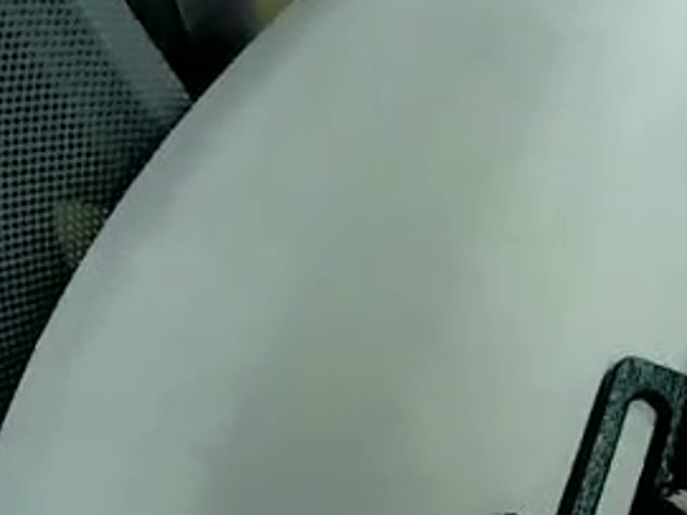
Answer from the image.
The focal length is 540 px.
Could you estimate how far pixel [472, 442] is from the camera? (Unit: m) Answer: 0.140 m
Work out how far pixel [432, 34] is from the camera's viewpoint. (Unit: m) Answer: 0.217 m
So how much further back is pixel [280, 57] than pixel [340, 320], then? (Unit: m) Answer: 0.058 m
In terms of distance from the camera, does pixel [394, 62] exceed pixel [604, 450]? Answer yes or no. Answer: yes
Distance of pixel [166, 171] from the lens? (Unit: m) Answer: 0.201 m
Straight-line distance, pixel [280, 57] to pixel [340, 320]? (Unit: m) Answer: 0.123 m
